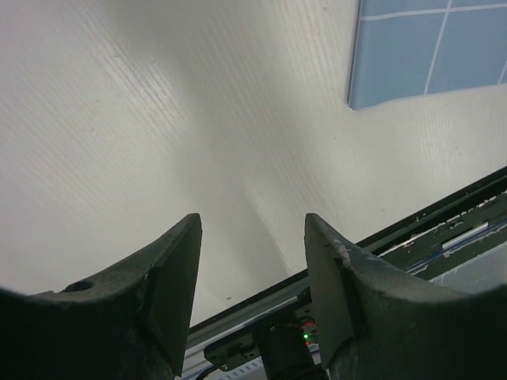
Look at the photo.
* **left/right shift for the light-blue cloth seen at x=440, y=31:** 153 millimetres right.
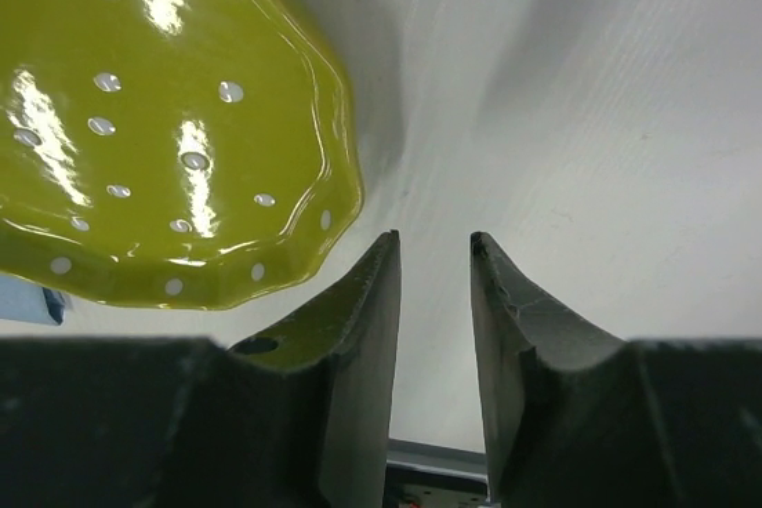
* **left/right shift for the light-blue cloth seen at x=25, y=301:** 209 millimetres left.
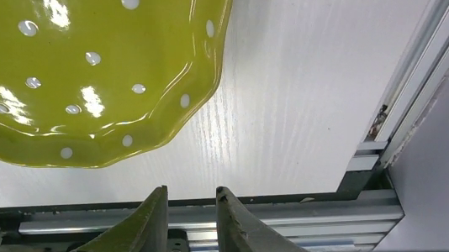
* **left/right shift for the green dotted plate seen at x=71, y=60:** 60 millimetres left.
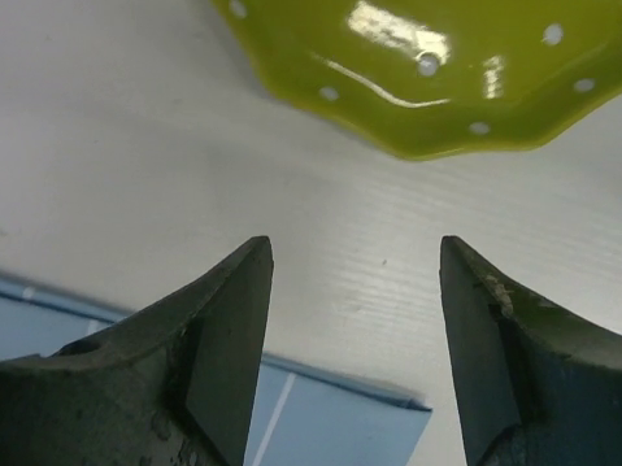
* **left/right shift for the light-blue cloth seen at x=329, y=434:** 12 millimetres left.
